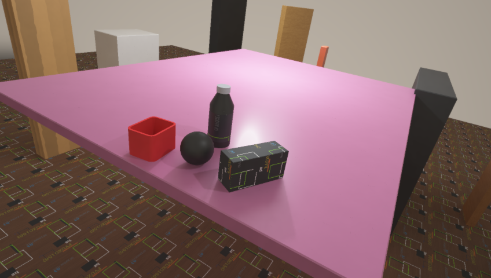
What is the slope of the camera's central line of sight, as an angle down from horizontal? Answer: 26 degrees
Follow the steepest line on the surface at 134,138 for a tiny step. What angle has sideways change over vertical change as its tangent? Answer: 0 degrees
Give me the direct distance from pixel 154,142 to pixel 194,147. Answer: 80 mm
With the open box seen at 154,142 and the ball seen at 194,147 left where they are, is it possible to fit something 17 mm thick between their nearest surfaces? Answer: Yes
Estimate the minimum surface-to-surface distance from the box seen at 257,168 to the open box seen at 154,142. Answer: 130 mm
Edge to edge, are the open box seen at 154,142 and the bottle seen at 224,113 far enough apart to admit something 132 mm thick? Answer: No
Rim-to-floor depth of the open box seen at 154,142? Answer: 53 mm
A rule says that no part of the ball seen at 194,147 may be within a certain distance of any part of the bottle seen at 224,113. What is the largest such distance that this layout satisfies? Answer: 44 mm
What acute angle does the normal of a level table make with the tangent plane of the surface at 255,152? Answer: 90 degrees
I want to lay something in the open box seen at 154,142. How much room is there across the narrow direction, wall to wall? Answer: 57 mm
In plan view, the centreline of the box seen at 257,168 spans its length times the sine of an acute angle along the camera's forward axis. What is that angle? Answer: 32 degrees
